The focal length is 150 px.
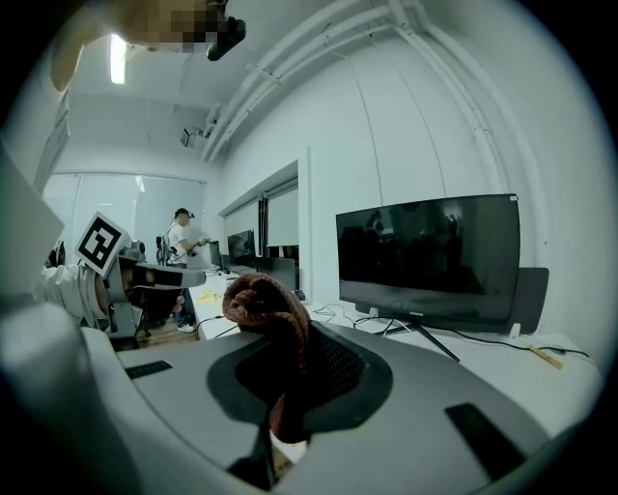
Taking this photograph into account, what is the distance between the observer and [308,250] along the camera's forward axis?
97.6 cm

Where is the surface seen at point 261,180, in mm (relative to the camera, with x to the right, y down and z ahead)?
(-469, -703, 1405)

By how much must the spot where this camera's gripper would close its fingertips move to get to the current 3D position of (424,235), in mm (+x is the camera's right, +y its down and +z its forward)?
(356, -90, 256)

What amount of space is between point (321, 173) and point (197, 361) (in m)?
1.06

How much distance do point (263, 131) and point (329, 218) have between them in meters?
1.54

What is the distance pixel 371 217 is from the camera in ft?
1.57

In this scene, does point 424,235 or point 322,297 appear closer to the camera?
point 424,235

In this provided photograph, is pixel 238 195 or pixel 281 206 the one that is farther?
pixel 238 195

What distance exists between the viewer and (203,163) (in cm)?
225.8

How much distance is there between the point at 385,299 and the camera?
1.520 feet

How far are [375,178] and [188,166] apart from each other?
312.6 cm

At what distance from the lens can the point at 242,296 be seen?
0.291 ft

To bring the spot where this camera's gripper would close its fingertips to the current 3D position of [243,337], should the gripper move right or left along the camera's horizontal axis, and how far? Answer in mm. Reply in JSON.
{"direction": "left", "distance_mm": 31}

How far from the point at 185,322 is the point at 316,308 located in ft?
6.35

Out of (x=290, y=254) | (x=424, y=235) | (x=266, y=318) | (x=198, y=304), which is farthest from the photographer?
(x=290, y=254)

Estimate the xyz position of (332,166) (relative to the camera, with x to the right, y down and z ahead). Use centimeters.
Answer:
(17.1, -52.6, 86.8)

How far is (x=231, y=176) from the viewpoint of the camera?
2.11 meters

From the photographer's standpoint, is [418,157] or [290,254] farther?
[290,254]

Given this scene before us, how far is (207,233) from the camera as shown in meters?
2.42

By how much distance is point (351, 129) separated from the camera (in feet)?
2.51

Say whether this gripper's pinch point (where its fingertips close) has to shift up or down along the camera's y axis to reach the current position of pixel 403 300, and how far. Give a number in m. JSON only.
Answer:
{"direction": "down", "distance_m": 0.121}

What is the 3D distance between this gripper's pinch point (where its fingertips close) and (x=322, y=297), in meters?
0.88

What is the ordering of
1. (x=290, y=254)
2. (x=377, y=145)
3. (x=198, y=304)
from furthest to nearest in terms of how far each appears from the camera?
(x=290, y=254) → (x=198, y=304) → (x=377, y=145)

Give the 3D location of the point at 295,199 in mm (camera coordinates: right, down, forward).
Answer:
(-99, -459, 1346)

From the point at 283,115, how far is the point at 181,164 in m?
2.19

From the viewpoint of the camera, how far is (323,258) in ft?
3.03

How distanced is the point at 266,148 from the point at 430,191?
5.240 feet
